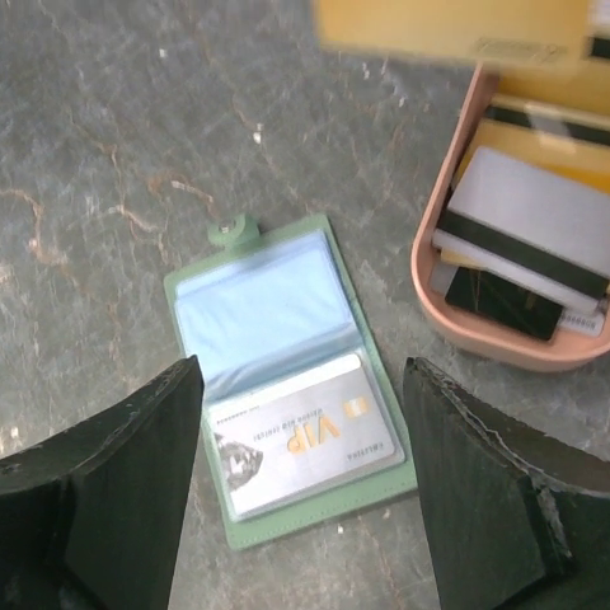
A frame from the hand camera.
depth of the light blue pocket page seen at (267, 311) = 30.2 centimeters
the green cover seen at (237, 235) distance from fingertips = 15.8 centimeters
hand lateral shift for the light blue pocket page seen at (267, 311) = left by 2.0 centimeters
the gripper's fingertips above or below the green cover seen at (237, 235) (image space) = below
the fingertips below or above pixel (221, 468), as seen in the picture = above
